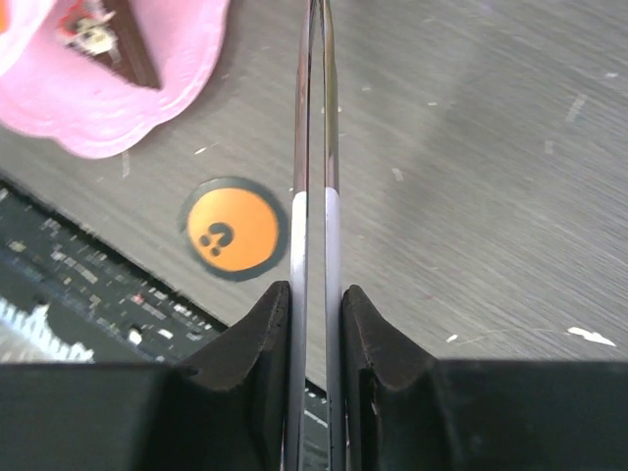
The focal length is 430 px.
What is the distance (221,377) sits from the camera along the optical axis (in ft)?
0.229

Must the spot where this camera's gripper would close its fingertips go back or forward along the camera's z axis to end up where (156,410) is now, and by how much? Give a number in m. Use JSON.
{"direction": "back", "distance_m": 0.108}

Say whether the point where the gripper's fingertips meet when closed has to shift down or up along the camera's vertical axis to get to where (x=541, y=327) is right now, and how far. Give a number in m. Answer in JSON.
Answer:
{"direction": "down", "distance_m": 0.043}

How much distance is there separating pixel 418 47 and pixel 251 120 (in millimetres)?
125

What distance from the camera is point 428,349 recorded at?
0.311 metres

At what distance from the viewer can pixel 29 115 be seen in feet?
1.130

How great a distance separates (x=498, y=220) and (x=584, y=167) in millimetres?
59

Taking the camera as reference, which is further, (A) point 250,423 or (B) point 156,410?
(A) point 250,423

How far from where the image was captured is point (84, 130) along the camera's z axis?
0.337 metres

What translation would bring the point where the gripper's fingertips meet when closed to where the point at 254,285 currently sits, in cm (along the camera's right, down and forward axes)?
(-4.7, 2.0, 19.0)

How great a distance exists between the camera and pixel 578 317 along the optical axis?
0.278 meters

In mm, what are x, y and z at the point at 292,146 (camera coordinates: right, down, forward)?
(-15, -64, 308)

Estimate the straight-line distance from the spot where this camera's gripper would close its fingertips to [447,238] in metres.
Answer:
0.170

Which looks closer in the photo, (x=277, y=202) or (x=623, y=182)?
(x=623, y=182)

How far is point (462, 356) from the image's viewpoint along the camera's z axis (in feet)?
1.008

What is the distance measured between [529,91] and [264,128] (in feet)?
0.582

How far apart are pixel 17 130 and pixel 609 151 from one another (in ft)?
1.494

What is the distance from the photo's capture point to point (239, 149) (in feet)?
1.047

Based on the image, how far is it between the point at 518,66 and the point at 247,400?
0.875ft

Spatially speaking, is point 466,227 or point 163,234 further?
point 163,234

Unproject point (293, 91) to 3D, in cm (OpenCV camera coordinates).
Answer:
(-1.4, -10.1, 29.8)

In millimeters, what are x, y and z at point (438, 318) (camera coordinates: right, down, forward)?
(90, 60, 304)

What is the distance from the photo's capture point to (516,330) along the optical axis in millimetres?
291

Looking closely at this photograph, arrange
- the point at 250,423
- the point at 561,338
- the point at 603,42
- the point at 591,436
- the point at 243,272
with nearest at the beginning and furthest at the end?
the point at 591,436 → the point at 250,423 → the point at 603,42 → the point at 561,338 → the point at 243,272

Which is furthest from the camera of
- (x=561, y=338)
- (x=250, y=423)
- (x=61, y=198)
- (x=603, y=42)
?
(x=61, y=198)

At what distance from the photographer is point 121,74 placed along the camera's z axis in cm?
30.1

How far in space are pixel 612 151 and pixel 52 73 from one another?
0.404 metres
